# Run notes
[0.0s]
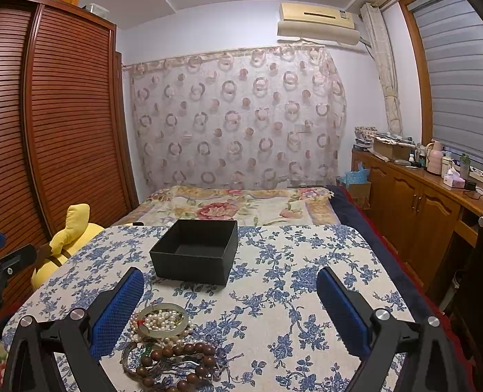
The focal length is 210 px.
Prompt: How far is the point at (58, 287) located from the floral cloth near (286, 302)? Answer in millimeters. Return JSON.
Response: {"result_mm": 442}

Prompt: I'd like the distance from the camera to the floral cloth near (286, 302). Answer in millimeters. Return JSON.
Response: {"result_mm": 277}

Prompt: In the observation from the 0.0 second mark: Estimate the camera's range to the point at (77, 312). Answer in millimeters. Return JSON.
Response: {"result_mm": 56}

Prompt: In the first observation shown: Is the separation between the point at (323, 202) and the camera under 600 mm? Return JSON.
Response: {"result": false}

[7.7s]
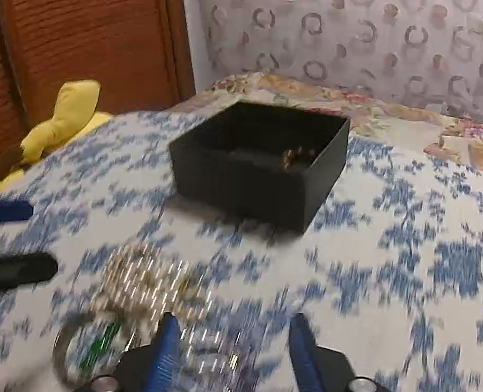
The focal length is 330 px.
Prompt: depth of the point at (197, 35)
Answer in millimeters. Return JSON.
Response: {"result_mm": 2205}

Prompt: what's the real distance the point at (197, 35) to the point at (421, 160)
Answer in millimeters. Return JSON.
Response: {"result_mm": 2229}

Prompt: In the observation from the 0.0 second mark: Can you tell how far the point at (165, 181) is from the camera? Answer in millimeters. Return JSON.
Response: {"result_mm": 2338}

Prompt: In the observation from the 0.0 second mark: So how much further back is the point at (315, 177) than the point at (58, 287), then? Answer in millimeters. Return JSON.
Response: {"result_mm": 1930}

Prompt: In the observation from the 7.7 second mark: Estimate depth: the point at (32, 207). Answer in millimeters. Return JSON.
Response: {"result_mm": 214}

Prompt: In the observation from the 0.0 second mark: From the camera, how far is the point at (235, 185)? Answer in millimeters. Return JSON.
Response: {"result_mm": 2318}

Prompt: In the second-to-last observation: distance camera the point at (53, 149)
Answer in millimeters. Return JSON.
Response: {"result_mm": 682}

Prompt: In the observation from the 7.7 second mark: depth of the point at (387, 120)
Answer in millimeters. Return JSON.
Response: {"result_mm": 1167}

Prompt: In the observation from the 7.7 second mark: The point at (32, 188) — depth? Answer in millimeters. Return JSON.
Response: {"result_mm": 372}

